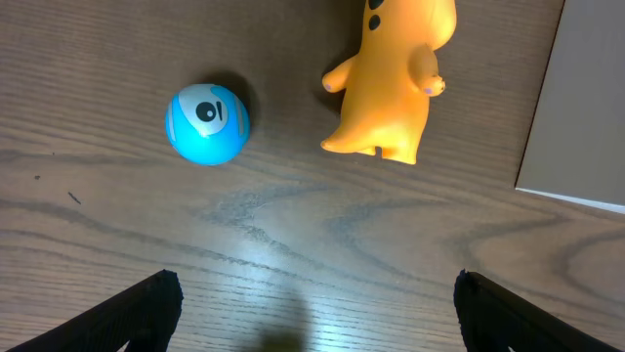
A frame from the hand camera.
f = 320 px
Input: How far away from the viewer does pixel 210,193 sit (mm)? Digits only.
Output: 269
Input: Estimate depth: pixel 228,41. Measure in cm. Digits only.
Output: 26.0
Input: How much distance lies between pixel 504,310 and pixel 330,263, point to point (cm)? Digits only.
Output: 21.8
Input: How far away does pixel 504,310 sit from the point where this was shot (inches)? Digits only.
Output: 2.7
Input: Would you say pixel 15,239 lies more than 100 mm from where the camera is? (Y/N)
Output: Y
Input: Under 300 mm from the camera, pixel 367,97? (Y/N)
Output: Y
